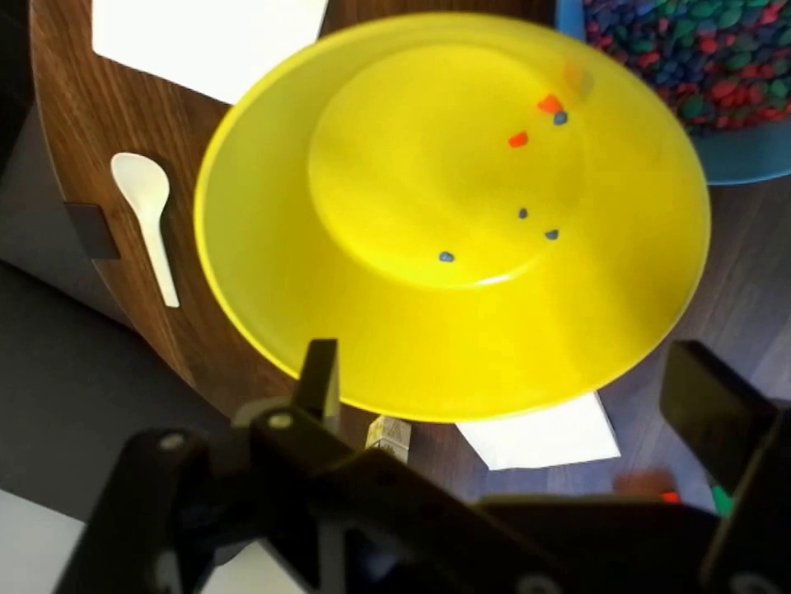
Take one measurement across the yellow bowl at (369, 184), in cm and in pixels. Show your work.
True size: about 17.0 cm
Edges: (195, 233), (707, 201)
Apparent size = sqrt((707 - 195)^2 + (233 - 201)^2) = 513 px
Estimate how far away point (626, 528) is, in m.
0.090
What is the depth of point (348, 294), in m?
0.282
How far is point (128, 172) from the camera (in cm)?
40.7
